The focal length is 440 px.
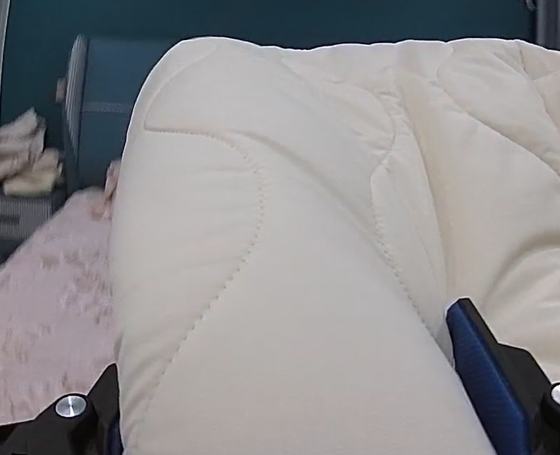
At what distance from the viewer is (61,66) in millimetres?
1681

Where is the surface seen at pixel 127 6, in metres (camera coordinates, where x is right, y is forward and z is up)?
(-0.682, 1.664, 0.940)

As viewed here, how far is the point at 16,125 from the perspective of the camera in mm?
1600

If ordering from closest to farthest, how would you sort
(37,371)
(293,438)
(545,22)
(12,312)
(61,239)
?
(293,438)
(37,371)
(12,312)
(61,239)
(545,22)

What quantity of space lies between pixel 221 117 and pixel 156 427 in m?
0.095

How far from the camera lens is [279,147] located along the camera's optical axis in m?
0.128

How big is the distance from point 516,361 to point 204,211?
0.085m

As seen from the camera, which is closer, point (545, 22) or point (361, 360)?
point (361, 360)

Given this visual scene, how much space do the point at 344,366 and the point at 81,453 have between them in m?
0.055

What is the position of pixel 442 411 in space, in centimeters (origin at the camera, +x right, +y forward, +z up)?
(3.1, 7.8, -3.7)

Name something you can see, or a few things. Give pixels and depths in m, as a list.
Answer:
- nightstand [15,223]: 1.528 m
- cream quilted padded coat [315,245]: 0.107 m

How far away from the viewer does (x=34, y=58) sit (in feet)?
5.402

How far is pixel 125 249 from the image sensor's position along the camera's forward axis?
0.118 meters

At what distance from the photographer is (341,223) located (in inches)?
4.52

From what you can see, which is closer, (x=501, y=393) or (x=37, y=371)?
(x=501, y=393)

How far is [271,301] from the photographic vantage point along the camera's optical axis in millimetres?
96

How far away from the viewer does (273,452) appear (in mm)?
72

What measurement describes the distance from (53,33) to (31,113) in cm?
36.7
